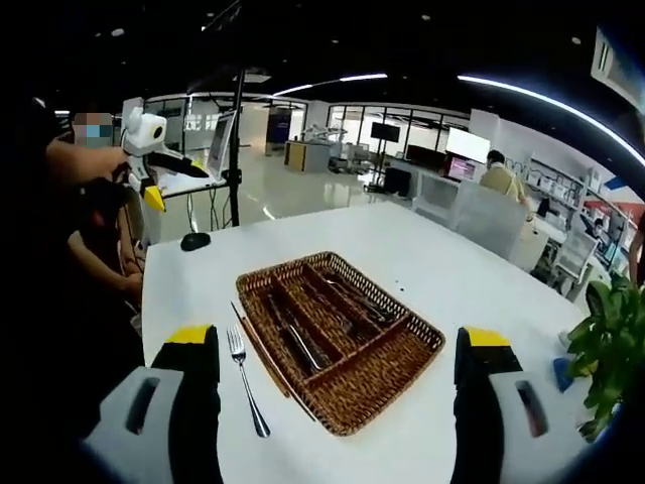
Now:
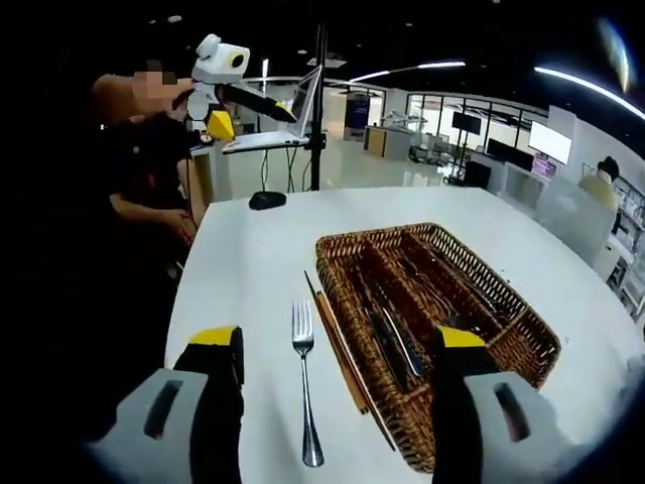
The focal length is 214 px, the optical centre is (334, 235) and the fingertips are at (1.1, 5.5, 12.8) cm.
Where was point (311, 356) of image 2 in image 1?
[245, 363]
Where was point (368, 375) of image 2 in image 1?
[283, 371]
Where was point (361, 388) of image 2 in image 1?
[282, 380]
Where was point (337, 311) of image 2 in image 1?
[256, 330]
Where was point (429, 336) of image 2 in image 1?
[323, 341]
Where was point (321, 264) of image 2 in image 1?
[241, 297]
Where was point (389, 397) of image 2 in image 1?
[295, 382]
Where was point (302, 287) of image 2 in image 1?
[231, 315]
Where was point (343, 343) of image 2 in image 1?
[265, 352]
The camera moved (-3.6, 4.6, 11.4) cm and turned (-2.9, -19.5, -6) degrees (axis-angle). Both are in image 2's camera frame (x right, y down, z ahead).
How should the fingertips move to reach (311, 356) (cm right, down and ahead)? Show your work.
Same point in image 1: (245, 363)
Lens distortion: too large to triangulate
Depth by eye ≈ 21.7 cm
Right of the camera ≈ -2.6 cm
Down from the camera ≈ 14.1 cm
From the fingertips = (right, down, depth) - fingertips = (-2.6, 14.1, 21.7) - (1.1, 5.5, 12.8) = (-3.7, 8.6, 8.9) cm
Would closing now pinch that exact spot? no
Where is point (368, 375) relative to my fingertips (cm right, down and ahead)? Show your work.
Same point in image 1: (283, 371)
Lens distortion: too large to triangulate
Depth by eye ≈ 18.4 cm
Right of the camera ≈ 3.5 cm
Down from the camera ≈ 14.5 cm
From the fingertips = (right, down, depth) - fingertips = (3.5, 14.5, 18.4) - (1.1, 5.5, 12.8) = (2.4, 9.0, 5.6) cm
Would closing now pinch that exact spot? no
